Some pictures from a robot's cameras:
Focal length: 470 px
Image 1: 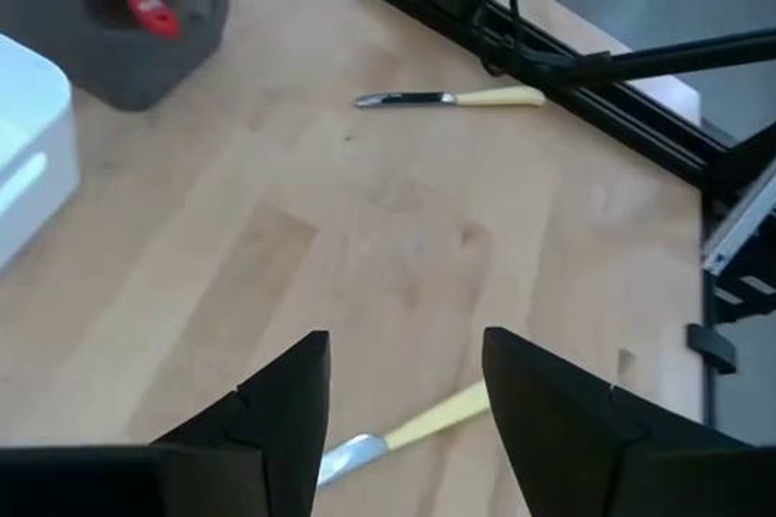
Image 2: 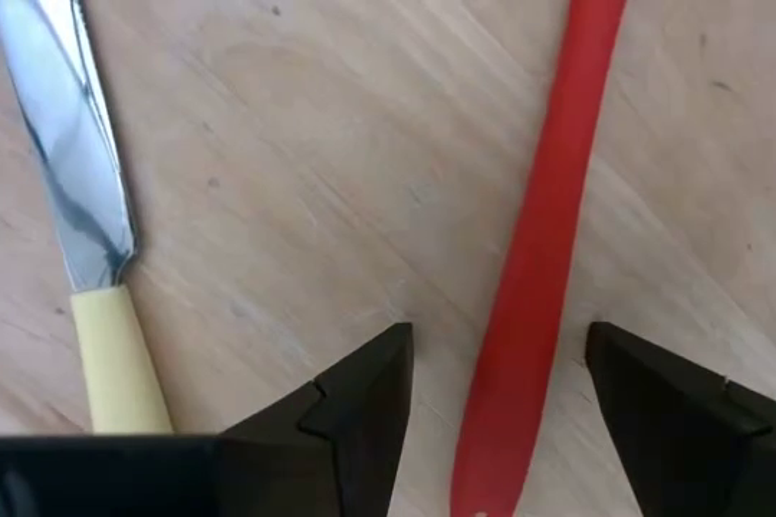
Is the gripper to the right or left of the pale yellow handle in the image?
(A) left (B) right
(B)
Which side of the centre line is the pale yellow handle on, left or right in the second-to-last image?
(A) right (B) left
(A)
